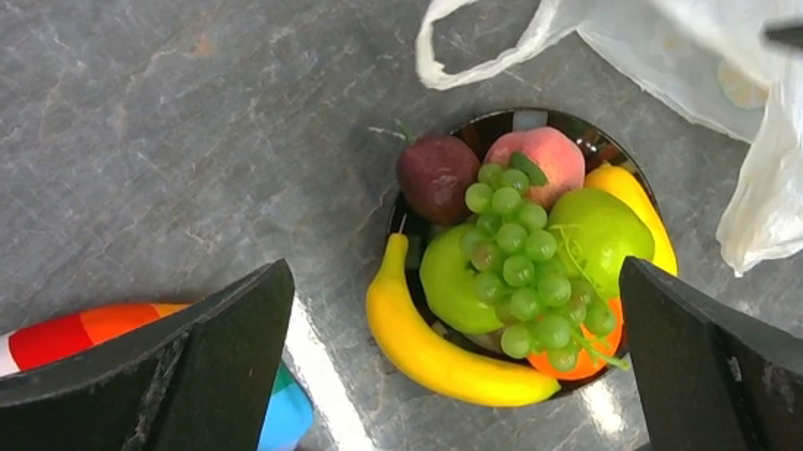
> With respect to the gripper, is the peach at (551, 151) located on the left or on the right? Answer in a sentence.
Measured against the claw, the peach at (551, 151) lies right.
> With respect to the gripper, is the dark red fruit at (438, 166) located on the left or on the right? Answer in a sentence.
Measured against the claw, the dark red fruit at (438, 166) lies left.
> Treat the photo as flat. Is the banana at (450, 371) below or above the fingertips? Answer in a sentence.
The banana at (450, 371) appears below the fingertips in the photo.
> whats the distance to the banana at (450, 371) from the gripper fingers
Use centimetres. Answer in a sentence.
From the fingertips, the distance to the banana at (450, 371) comes to 25.5 cm.
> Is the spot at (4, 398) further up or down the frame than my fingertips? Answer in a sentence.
The spot at (4, 398) is further down in the frame.
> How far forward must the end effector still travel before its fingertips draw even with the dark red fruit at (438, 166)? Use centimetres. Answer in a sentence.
Along the tool axis, the dark red fruit at (438, 166) sits beyond the tool tip by 17.5 cm.
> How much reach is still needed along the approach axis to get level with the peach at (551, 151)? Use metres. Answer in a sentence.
The axial distance from the jaws to the peach at (551, 151) is 0.191 m.
